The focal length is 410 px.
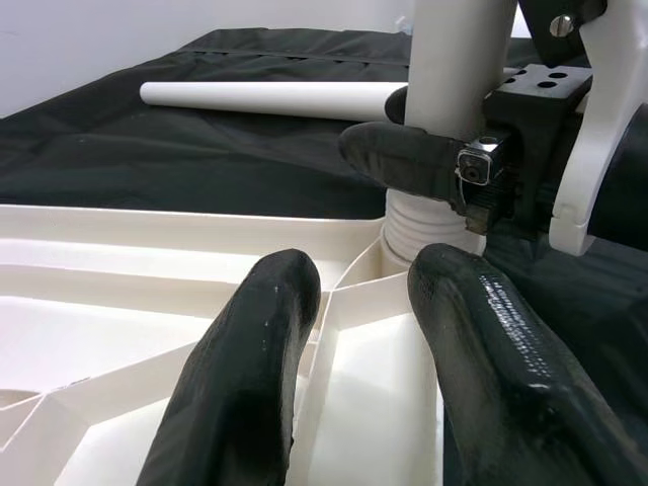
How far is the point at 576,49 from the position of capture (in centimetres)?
11.0

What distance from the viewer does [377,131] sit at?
0.173 m

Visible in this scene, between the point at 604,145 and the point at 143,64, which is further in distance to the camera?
the point at 143,64

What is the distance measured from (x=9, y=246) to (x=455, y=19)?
285 millimetres

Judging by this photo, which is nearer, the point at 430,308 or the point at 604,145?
the point at 430,308

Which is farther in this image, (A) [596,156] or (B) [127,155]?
(B) [127,155]

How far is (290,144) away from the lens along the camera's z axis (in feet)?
1.133

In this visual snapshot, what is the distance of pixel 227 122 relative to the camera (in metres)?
0.387

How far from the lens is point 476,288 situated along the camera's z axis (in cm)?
7.1

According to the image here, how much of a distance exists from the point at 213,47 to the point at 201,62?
0.065 meters

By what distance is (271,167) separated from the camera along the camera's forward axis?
1.047 feet

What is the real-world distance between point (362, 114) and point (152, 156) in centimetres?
18.3

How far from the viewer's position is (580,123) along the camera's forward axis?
0.124 meters

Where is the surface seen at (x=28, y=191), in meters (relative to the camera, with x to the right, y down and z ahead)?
(-0.228, -0.038, 0.308)

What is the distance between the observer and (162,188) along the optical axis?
0.304 meters

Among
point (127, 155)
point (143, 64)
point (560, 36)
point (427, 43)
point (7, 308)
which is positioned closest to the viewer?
point (560, 36)

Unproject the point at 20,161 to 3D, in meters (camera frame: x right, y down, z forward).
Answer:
(-0.263, -0.069, 0.346)

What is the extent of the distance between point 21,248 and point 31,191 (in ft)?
0.241

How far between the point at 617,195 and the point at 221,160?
0.905ft

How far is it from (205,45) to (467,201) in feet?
1.797

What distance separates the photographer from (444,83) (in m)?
0.151

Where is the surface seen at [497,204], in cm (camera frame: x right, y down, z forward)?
(6.0, -1.4, 14.6)

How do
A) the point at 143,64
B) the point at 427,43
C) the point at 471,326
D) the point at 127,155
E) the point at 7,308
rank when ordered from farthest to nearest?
the point at 143,64 > the point at 127,155 > the point at 7,308 > the point at 427,43 > the point at 471,326
